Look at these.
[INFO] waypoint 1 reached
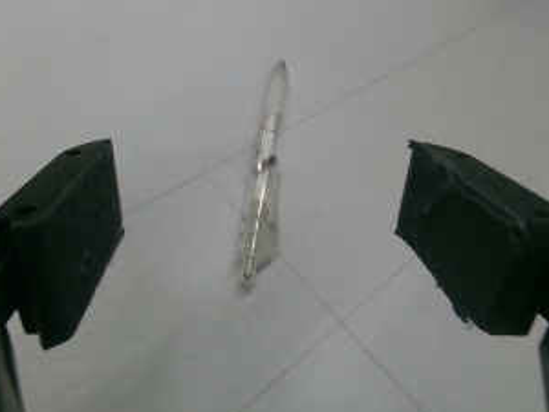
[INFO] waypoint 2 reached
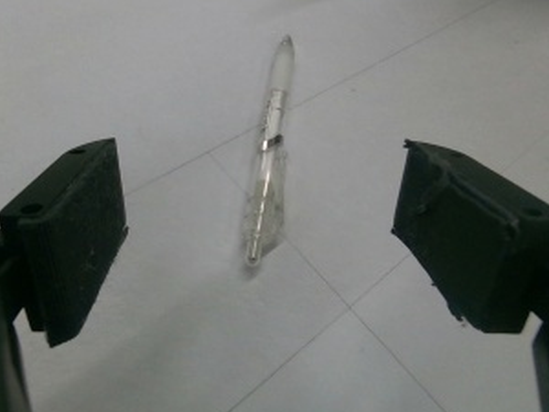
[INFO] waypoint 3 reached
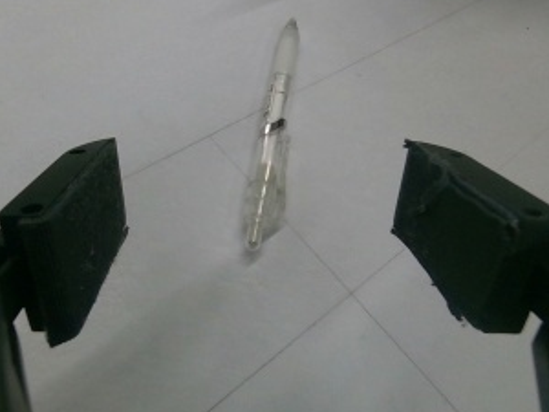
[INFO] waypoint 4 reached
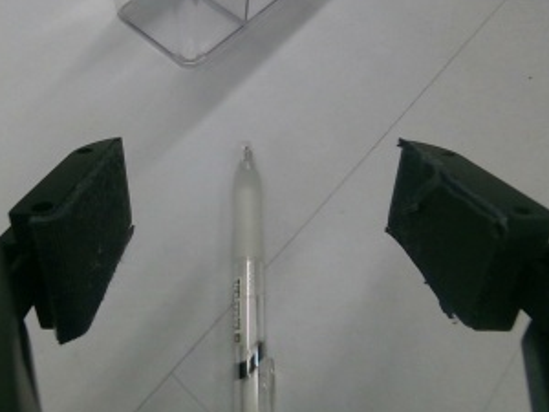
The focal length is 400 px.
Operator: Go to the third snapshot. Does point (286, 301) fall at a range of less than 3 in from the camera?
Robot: nope
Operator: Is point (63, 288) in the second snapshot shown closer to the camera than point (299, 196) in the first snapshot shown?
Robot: yep
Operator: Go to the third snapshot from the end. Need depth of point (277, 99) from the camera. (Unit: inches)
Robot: about 8.4 in
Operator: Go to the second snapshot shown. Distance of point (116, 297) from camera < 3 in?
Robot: nope
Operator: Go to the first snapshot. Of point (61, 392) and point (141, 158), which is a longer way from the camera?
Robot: point (141, 158)
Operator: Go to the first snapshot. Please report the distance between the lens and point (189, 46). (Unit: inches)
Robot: about 9.8 in
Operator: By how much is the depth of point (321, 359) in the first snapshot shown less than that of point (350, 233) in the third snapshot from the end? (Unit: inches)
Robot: 0.9 in
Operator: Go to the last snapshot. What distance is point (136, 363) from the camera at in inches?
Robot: about 5.5 in
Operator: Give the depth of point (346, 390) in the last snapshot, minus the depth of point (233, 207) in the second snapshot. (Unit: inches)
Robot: -0.9 in
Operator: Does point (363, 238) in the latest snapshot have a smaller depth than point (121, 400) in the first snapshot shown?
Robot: nope
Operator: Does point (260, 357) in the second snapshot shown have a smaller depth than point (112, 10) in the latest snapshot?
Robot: yep
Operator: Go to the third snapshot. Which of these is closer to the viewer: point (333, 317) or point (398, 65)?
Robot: point (333, 317)
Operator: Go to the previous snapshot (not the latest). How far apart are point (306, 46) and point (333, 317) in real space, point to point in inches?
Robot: about 6.1 in
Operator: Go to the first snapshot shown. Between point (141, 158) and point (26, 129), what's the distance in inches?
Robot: about 2.4 in
